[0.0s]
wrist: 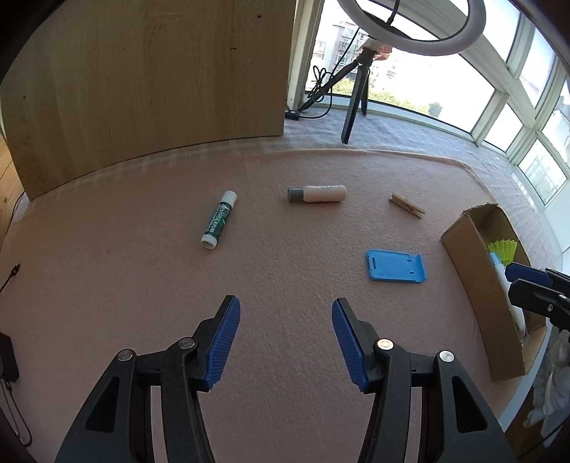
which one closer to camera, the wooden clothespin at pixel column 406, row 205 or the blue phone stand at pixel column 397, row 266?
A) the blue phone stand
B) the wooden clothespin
A
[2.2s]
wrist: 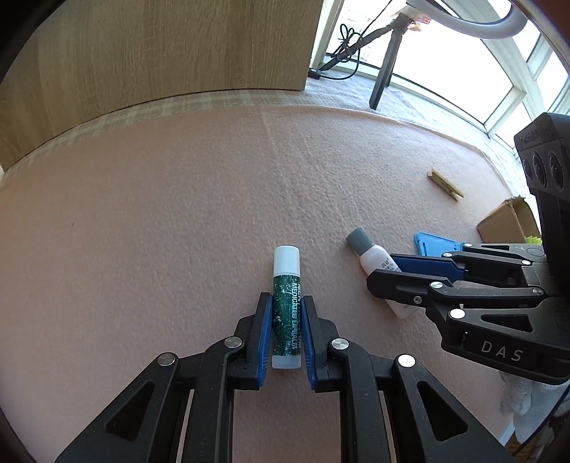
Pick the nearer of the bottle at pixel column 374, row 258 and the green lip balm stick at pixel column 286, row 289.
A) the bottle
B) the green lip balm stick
B
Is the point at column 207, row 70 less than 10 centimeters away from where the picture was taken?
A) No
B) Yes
A
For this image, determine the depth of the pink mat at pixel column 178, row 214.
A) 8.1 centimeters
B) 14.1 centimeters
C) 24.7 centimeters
B
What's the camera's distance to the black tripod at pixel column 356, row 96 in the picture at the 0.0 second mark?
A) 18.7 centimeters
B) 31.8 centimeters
B
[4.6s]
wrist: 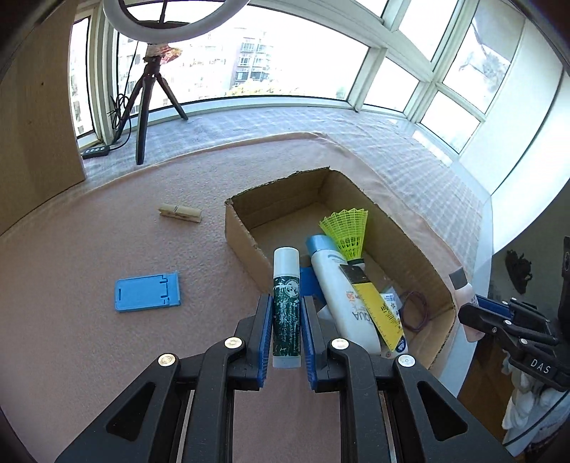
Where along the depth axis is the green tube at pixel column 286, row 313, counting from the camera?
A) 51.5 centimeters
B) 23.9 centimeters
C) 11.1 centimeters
C
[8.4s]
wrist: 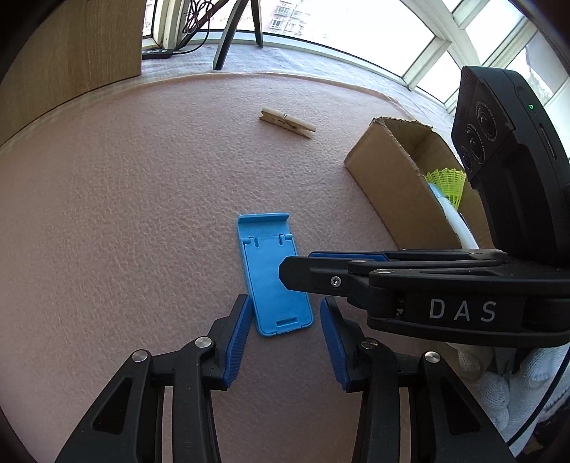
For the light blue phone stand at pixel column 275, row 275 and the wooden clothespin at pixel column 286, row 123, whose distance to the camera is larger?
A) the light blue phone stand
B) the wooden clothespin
B
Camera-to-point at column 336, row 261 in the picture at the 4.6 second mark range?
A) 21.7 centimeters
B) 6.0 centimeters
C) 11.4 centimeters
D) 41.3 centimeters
A
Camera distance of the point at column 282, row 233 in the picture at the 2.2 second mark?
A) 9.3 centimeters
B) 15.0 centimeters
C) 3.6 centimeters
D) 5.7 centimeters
B
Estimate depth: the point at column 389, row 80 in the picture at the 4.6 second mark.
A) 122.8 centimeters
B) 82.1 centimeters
B
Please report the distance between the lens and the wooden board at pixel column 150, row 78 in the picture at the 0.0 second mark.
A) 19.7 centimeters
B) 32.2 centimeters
A
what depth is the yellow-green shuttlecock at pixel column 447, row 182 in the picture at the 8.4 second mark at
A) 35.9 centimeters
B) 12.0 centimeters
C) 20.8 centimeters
C
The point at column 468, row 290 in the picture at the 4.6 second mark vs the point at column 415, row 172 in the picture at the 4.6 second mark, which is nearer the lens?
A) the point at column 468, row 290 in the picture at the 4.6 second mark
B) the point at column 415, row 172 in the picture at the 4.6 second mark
A
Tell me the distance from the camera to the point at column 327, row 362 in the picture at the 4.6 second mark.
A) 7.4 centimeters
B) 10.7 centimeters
A
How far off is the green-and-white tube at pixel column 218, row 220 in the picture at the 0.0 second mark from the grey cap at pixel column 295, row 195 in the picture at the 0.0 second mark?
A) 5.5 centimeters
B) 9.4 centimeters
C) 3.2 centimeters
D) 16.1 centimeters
B
